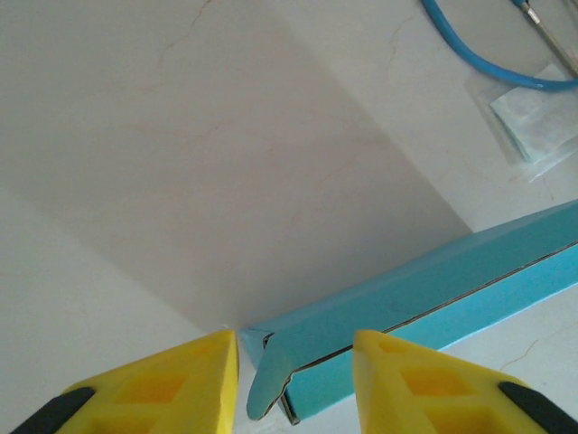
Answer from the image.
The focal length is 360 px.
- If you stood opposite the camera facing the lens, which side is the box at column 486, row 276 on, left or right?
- left
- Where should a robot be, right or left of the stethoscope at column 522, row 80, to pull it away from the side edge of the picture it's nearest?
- left
